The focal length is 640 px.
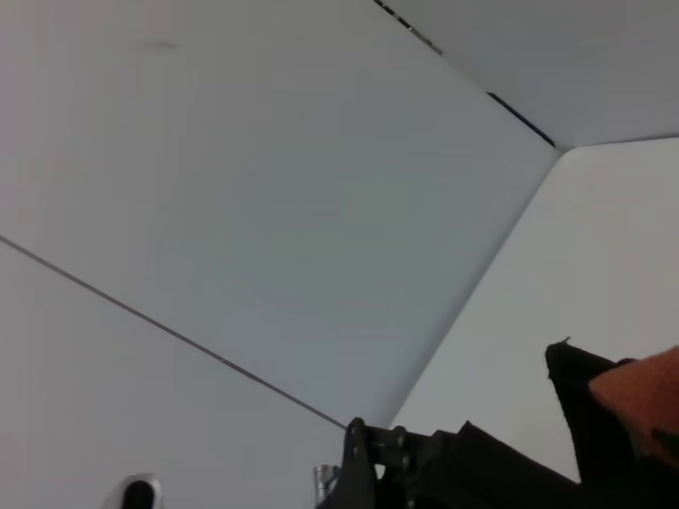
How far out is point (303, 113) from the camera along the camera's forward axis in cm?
67.4

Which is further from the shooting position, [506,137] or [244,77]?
[506,137]

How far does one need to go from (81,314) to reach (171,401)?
12.7cm

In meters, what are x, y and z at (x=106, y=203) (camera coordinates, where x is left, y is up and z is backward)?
(0.234, 0.052, -0.630)

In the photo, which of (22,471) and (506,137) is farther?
(506,137)

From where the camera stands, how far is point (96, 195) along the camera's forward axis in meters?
0.626

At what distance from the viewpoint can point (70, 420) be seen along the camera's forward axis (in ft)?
2.113

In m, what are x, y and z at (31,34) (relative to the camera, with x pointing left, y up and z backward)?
(0.289, 0.203, -0.593)

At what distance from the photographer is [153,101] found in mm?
630

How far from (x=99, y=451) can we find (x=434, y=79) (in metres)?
0.526

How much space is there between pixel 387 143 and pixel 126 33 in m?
0.282

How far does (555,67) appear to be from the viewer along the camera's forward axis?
59.7 centimetres

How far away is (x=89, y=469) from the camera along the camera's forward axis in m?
0.655

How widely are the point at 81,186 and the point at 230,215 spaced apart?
144mm

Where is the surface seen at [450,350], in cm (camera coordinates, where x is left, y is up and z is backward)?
(-11.3, -10.3, -70.3)

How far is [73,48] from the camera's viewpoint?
0.605 metres

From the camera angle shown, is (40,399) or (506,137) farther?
(506,137)

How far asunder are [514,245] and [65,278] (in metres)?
0.468

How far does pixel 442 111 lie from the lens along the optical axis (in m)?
0.715

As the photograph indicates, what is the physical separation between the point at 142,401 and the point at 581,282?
446mm

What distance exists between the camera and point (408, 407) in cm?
71.0
